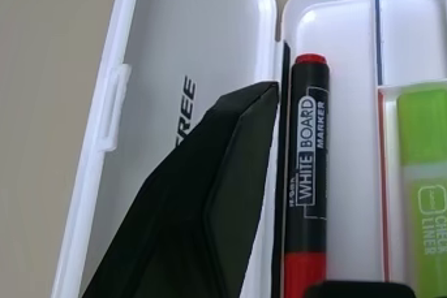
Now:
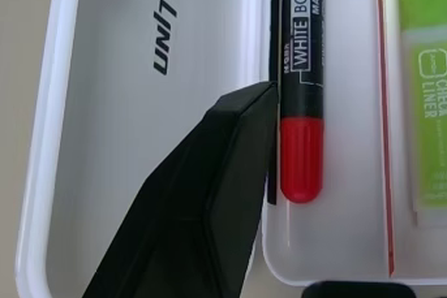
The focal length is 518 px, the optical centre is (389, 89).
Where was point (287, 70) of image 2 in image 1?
[292, 204]
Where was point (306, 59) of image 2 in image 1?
[311, 193]
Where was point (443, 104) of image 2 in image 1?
[442, 241]
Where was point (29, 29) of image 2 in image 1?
[48, 154]
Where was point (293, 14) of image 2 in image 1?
[299, 149]
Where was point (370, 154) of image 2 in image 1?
hidden
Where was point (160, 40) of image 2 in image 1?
hidden
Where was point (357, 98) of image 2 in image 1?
[359, 230]
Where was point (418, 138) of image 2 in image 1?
[419, 274]
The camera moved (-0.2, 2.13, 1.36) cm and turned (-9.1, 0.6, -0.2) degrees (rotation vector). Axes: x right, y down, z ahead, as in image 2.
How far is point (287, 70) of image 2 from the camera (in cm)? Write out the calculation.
In image 1: (292, 204)
Lens distortion: small
Without the rotation = (292, 204) rotated by (9.1, -0.6, 0.2) degrees = (288, 120)
Disparity in y = 120 − 70 = 50 px
Pixels from centre = 120 − 89 = 31 px
Depth = (focal length × move down − pixels from centre × move ahead) ÷ disparity = (518 × 2.13 − 31 × 1.36) ÷ 50 = (1103.34 − 42.16) ÷ 50 = 1061.18 ÷ 50 = 21.2 cm
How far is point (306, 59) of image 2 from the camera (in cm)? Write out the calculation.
In image 1: (311, 193)
Lens distortion: small
Without the rotation = (311, 193) rotated by (9.1, -0.6, 0.2) degrees = (307, 109)
Disparity in y = 109 − 59 = 50 px
Pixels from centre = 109 − 89 = 20 px
Depth = (focal length × move down − pixels from centre × move ahead) ÷ disparity = (518 × 2.13 − 20 × 1.36) ÷ 50 = (1103.34 − 27.2) ÷ 50 = 1076.14 ÷ 50 = 21.5 cm
